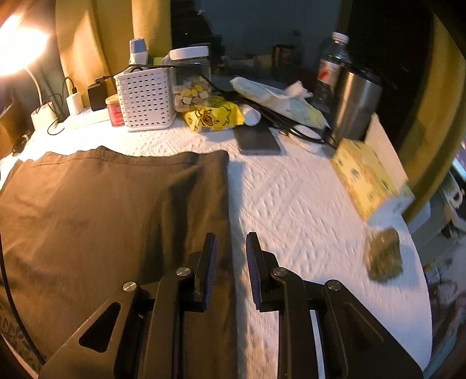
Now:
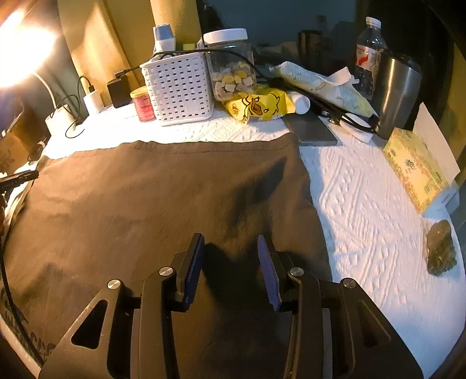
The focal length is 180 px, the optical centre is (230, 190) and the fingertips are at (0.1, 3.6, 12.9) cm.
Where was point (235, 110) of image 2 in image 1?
[190, 120]
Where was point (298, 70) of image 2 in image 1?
[248, 84]
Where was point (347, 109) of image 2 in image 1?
[298, 121]
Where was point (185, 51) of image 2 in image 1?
[152, 66]
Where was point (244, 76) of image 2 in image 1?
[201, 90]
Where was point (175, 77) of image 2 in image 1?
[141, 89]
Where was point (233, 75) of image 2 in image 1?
[191, 89]
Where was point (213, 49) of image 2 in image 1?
[175, 66]
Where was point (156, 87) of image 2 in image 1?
[125, 97]
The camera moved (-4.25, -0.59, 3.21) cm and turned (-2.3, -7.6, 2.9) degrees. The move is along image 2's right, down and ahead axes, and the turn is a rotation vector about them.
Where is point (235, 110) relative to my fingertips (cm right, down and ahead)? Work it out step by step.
In image 1: (190, 120)
Lens distortion: too large to triangulate
Depth by eye ≈ 24.8 cm
Right of the camera ≈ 0.8 cm
Down from the camera ≈ -11.9 cm
From the fingertips = (right, down, depth) − fingertips = (0.8, -11.9, 24.8) − (0.1, 3.6, 12.9) = (0.7, -15.5, 11.9) cm
Is that point where the fingertips would close? no
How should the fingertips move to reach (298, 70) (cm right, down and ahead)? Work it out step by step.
In image 1: (248, 84)
Lens distortion: too large to triangulate
Depth by eye ≈ 19.4 cm
Right of the camera ≈ 9.3 cm
Down from the camera ≈ -16.5 cm
From the fingertips = (right, down, depth) − fingertips = (9.3, -16.5, 19.4) − (0.1, 3.6, 12.9) = (9.2, -20.1, 6.5) cm
Is that point where the fingertips would close? no
